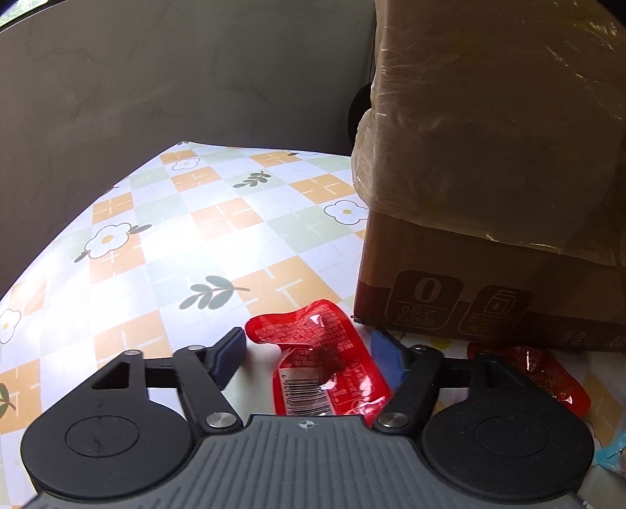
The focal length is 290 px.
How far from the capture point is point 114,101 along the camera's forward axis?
0.683 metres

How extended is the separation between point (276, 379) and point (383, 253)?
80mm

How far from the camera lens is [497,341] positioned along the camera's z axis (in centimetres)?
15.4

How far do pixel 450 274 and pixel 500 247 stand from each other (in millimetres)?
29

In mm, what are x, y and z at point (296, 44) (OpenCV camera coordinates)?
(-45, -868, 930)

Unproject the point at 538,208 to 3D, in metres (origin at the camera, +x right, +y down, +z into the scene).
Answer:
(0.097, -0.023, 0.093)

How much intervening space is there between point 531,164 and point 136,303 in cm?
24.8

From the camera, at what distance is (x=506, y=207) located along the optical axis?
0.099m

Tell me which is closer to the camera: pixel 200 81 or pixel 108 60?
pixel 108 60

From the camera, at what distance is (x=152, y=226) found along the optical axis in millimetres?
265

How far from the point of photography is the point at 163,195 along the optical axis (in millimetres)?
313

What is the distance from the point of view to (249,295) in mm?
200

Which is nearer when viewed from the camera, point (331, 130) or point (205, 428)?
point (205, 428)

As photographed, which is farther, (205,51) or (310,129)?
(310,129)

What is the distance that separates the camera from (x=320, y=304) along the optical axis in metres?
0.161

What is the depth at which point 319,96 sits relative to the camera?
1.136m

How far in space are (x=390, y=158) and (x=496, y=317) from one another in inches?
4.39

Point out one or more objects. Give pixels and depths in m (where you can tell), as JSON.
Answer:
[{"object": "red snack packet", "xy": [325, 368], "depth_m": 0.138}, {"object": "blue wrapper", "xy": [614, 458]}, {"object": "flowered tablecloth", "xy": [188, 235], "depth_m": 0.253}, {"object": "brown cardboard box", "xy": [489, 176], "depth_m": 0.094}]
